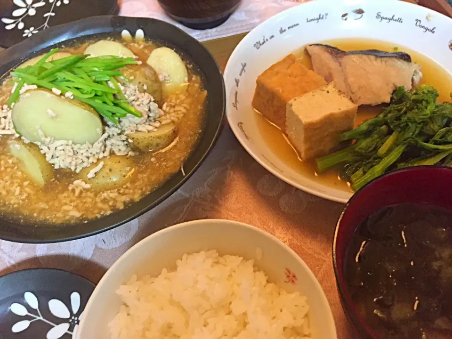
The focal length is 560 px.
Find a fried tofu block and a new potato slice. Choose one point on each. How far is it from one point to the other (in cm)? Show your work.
Fried tofu block: at (319, 120), depth ≈ 39.8 cm
New potato slice: at (55, 118), depth ≈ 37.8 cm
Offset in the image plane ≈ 18.2 cm
Depth offset = 39.8 − 37.8 = 2.0 cm
Distance = √(offset in the image plane² + depth offset²) = √(18.2² + 2.0²) = 18.3 cm
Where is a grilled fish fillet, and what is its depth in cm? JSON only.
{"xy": [365, 72], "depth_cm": 46.5}
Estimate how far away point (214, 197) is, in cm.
40.0
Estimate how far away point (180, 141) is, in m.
0.40
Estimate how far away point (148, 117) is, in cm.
40.8
